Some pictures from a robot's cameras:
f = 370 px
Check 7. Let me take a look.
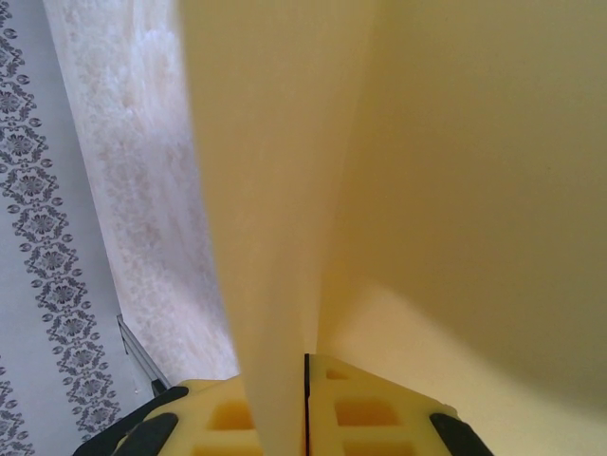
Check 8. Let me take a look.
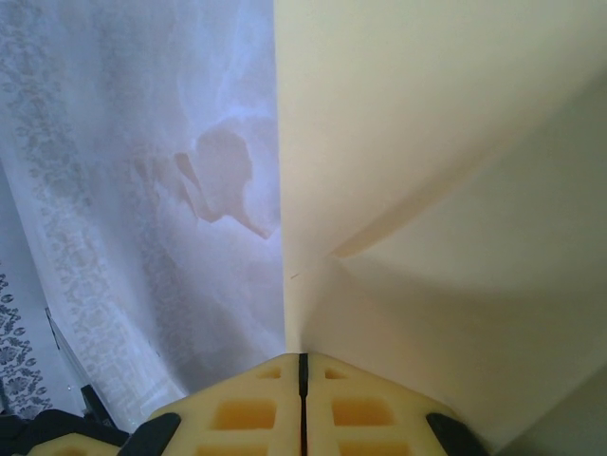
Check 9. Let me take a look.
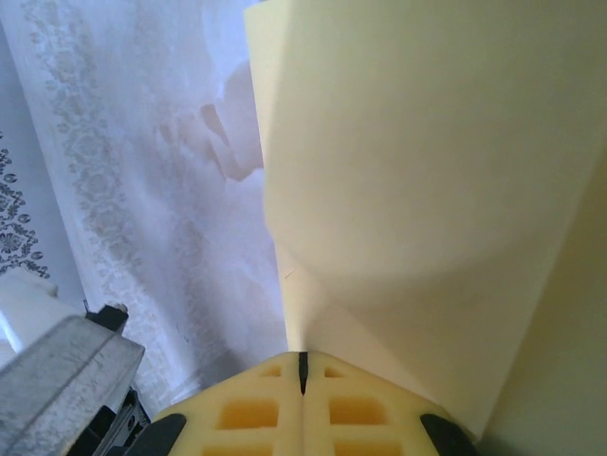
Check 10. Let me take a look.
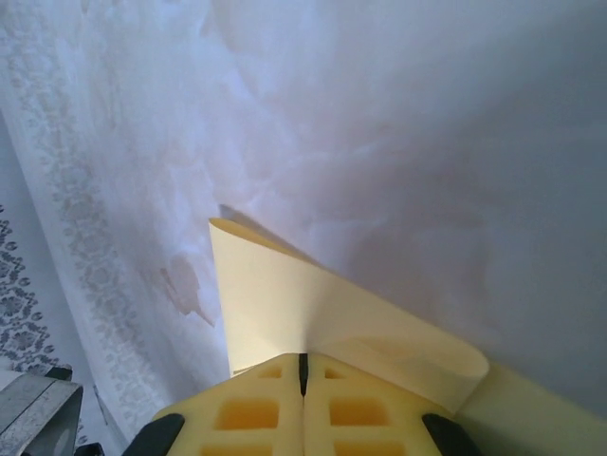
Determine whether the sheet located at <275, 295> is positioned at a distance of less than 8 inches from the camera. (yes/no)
Yes

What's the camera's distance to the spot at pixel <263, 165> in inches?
About 3.4 inches

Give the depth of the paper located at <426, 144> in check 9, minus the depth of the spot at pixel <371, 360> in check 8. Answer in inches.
-1.0 inches

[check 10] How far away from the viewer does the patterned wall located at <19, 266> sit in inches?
About 22.6 inches

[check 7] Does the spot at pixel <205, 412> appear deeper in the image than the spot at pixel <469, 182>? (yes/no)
No

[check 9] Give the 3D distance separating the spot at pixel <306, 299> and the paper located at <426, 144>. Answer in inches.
About 1.9 inches

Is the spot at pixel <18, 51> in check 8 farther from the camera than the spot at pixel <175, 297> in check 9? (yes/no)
Yes

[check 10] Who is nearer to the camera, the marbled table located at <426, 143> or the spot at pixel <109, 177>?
The marbled table located at <426, 143>

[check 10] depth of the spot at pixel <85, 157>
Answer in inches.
About 8.6 inches

